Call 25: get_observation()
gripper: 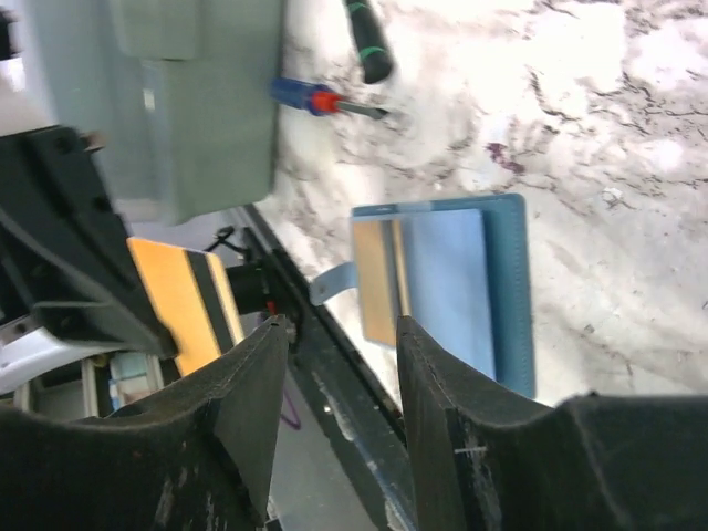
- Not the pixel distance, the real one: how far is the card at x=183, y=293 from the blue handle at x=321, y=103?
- 196 mm
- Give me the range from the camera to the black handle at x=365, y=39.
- 263 mm
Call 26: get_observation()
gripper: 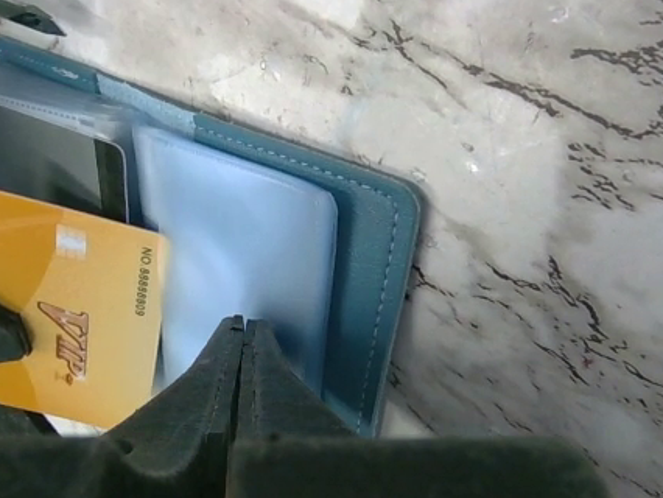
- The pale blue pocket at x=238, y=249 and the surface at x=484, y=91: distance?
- 68 mm
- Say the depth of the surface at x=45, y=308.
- 173 mm
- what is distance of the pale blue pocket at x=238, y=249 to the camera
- 144 mm
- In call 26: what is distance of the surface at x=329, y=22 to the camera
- 114 mm
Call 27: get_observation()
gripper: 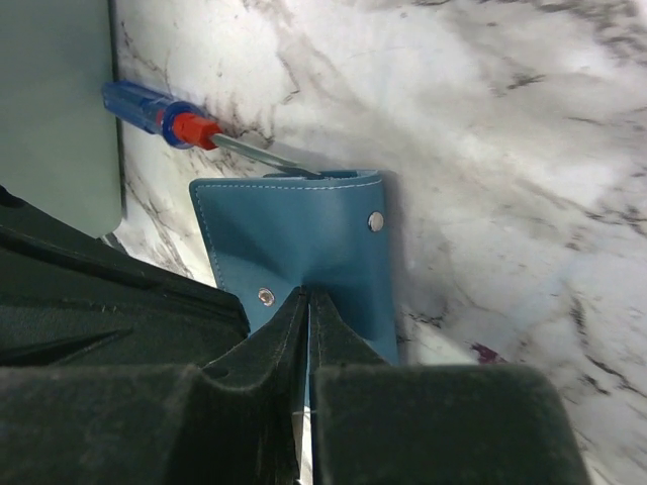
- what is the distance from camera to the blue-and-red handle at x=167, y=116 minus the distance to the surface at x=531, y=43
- 100 mm
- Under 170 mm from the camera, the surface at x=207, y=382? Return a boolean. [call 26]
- true
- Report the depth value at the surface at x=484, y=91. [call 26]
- 101 mm
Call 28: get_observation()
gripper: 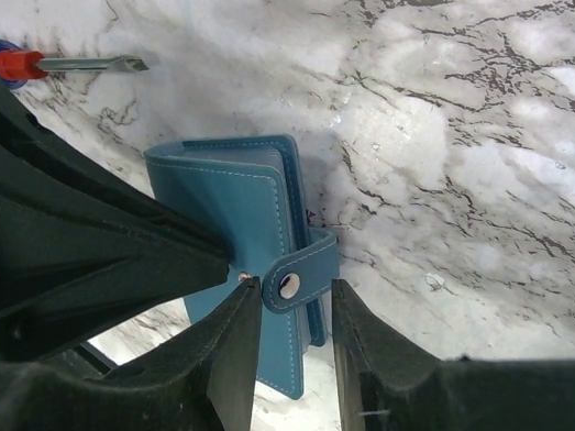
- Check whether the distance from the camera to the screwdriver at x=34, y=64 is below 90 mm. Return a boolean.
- false
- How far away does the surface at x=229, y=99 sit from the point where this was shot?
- 181 mm
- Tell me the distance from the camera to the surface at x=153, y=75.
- 197 mm
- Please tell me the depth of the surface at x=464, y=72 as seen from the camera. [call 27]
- 107 mm
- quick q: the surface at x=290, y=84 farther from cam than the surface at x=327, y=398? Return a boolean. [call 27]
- true
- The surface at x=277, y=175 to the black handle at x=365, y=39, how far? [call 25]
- 237 mm
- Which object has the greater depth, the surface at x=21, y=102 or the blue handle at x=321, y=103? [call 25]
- the blue handle at x=321, y=103
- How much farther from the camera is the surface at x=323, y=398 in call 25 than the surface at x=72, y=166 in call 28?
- 320 mm
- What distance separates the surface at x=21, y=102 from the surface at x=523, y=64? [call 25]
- 245 mm
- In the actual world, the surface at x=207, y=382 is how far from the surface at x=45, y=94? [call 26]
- 107 mm
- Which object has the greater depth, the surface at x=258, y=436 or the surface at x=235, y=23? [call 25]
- the surface at x=235, y=23
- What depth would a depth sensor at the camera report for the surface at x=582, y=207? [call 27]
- 97 mm
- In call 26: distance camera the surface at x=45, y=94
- 163 mm
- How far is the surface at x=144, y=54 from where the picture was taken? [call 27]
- 231 mm
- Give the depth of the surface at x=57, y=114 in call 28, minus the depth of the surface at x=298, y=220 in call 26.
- 114 mm
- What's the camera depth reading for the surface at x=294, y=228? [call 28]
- 171 mm
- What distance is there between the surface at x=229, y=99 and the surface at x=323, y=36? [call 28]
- 50 mm
